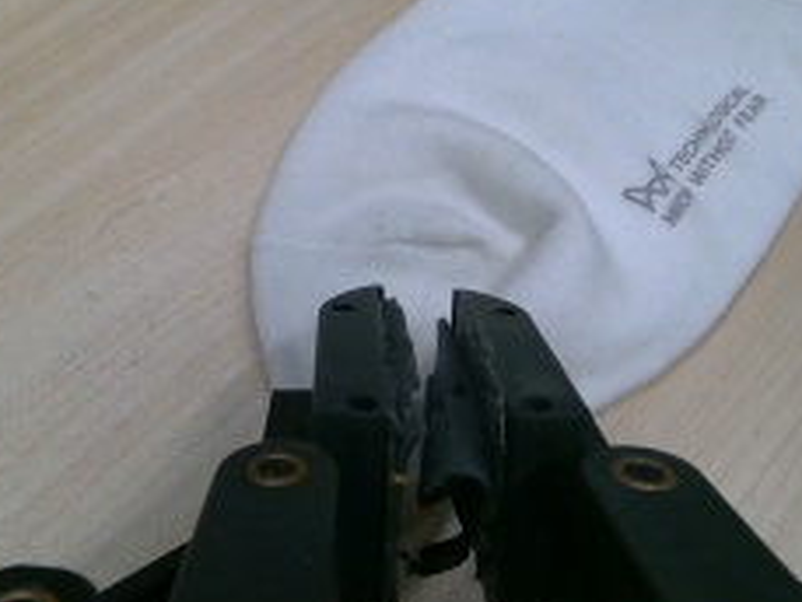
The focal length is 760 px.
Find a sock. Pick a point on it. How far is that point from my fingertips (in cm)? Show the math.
Where the fingertips would meet: at (418, 369), depth ≈ 11.4 cm
Sock: at (551, 155), depth ≈ 13.5 cm
Forward = object depth - fingertip depth = 13.5 - 11.4 = 2.1 cm
Right of the fingertips ≈ 2.5 cm
Down from the fingertips ≈ -3.6 cm
Distance = sqrt(forward^2 + right^2 + down^2) = sqrt(2.1^2 + 2.5^2 + (-3.6)^2) = 4.9 cm
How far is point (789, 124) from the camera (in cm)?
14.5
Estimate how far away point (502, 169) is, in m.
0.12
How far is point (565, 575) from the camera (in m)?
0.07
